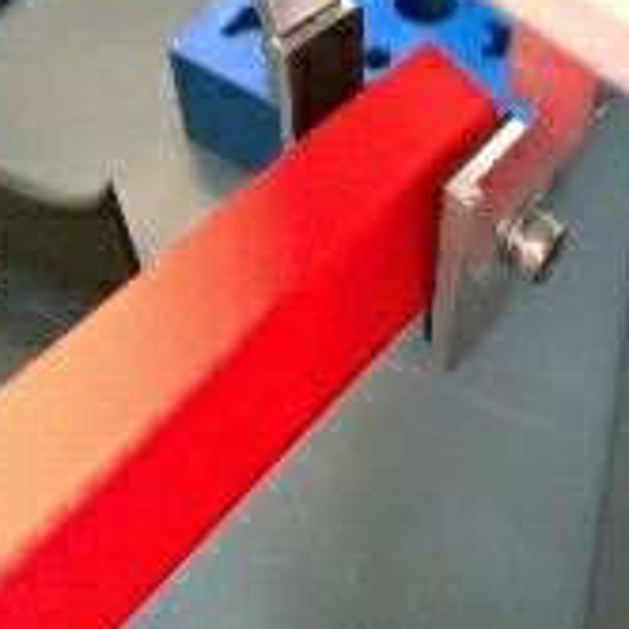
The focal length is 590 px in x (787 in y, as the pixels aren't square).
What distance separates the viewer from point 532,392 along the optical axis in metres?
0.30

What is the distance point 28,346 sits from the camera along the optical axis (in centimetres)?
33.5

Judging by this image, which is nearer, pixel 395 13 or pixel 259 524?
pixel 259 524

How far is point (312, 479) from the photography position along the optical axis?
11.35 inches

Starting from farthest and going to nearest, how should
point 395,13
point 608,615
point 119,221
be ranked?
1. point 395,13
2. point 119,221
3. point 608,615

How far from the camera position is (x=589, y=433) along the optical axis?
28.7cm

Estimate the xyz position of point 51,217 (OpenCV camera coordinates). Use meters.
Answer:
(-0.135, -0.037, 0.319)

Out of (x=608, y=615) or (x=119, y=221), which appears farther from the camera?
(x=119, y=221)

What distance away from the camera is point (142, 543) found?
10.2 cm

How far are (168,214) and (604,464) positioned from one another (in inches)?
11.01

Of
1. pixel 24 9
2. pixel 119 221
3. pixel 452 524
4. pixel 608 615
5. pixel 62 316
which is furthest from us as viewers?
pixel 24 9

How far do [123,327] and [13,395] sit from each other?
0.74 inches

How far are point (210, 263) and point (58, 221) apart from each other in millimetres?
241

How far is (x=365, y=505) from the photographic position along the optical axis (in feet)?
0.92

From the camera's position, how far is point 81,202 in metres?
0.30

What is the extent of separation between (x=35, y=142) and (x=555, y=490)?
1.252 ft

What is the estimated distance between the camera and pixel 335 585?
0.857 ft

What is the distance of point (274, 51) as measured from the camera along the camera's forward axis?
0.13 m

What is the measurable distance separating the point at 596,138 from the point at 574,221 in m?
0.07

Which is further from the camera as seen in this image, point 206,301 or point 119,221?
point 119,221

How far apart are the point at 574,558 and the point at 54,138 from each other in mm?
391

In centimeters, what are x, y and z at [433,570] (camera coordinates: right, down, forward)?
(5.4, 8.7, 26.1)

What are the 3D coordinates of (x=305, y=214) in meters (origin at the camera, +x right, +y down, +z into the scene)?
(-0.002, -0.014, 0.111)
